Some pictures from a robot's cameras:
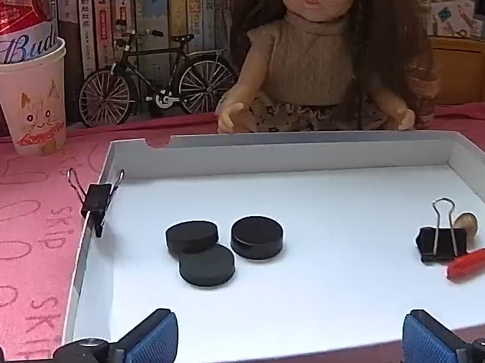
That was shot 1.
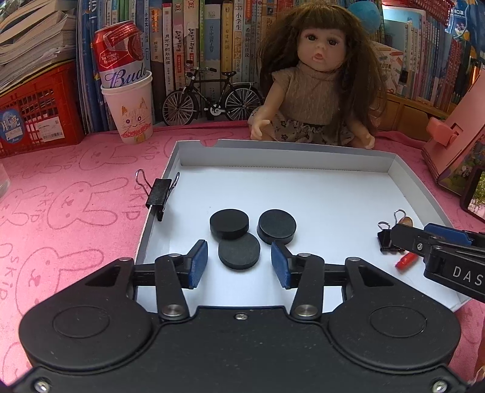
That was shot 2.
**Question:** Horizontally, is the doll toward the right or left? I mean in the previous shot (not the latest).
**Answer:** right

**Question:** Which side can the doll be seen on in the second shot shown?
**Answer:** right

